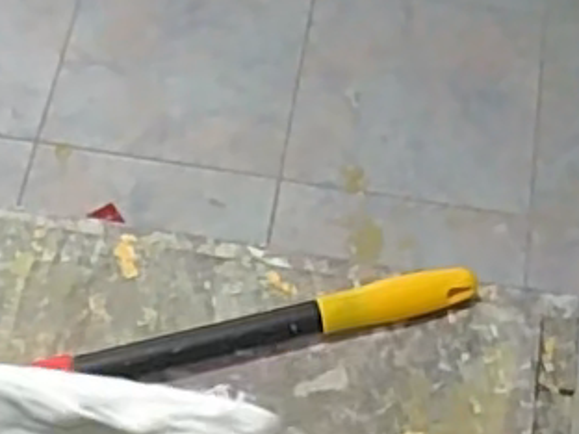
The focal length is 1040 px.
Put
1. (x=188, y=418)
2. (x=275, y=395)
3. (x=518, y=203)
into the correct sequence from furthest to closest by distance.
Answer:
(x=518, y=203), (x=275, y=395), (x=188, y=418)

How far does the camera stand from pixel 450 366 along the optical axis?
2.148 feet

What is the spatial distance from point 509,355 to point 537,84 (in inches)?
49.41

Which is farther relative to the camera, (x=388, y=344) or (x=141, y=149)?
(x=141, y=149)

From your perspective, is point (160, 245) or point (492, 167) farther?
point (492, 167)

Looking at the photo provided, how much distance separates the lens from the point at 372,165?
5.719 ft

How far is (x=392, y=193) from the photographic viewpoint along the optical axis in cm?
172.4

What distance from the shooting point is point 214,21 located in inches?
74.17

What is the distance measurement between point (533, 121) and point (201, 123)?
22.52 inches

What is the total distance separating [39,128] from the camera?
1.799m

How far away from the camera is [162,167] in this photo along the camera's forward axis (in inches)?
69.00

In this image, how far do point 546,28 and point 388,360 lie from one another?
139.4 centimetres

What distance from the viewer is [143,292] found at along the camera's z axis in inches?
26.64

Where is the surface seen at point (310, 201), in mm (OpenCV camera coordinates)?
(34, -25, 1698)

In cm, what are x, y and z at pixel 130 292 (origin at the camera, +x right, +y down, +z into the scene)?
(-10.4, 5.0, 67.6)

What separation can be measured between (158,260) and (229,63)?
119.2cm

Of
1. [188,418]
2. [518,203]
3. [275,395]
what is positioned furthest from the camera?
[518,203]

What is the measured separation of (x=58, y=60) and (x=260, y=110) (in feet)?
1.257

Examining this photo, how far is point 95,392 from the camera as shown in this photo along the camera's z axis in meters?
0.203

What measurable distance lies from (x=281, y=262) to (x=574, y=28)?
1368 millimetres

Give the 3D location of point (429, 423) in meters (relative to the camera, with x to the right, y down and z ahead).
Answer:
(0.087, 0.128, 0.637)

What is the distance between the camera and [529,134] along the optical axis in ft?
5.899
